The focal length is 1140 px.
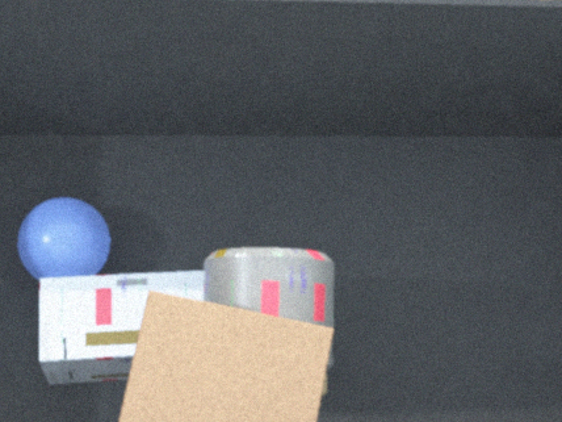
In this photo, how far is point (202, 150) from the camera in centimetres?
95.4

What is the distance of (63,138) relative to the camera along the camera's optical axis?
948 mm

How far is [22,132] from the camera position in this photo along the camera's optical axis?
94.1 cm

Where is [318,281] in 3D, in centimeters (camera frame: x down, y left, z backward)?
(4.7, -2.5, -76.3)

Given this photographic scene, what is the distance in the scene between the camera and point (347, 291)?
3.021 ft

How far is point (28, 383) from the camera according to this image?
2.869 ft

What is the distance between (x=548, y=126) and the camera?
966 mm

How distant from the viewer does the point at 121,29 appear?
2.598ft

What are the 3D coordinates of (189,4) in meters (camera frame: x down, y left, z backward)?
(-0.137, 0.060, -0.764)

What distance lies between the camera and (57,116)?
3.004 feet

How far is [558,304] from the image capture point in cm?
93.2

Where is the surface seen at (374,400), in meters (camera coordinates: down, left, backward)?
(0.148, -0.074, -0.891)
